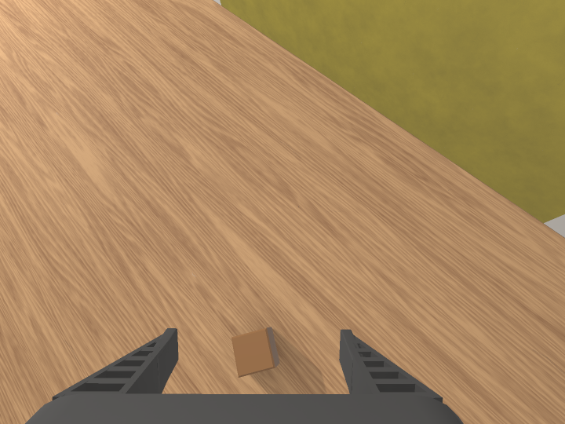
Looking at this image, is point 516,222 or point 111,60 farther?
point 111,60

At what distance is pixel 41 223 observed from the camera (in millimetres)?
326

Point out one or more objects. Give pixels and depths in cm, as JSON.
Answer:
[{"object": "cube", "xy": [255, 352], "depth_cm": 23.0}]

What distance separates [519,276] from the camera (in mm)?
253

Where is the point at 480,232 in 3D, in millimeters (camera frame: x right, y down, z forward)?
(179, 18, 269)

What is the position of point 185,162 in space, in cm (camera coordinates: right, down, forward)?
(-10.8, -5.5, 33.0)

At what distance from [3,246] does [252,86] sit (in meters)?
0.326

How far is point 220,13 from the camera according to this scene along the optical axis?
40.3cm

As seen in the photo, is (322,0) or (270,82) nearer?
(270,82)

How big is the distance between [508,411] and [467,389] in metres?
0.030

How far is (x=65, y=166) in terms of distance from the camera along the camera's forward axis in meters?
0.347

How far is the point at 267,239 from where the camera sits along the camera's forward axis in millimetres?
289

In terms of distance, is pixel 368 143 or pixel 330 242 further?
pixel 368 143

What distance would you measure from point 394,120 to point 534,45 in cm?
32.7

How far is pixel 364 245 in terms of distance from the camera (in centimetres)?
27.7

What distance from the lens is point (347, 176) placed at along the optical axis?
11.89 inches

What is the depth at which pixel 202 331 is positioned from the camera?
0.268m

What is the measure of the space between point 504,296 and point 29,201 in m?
0.487
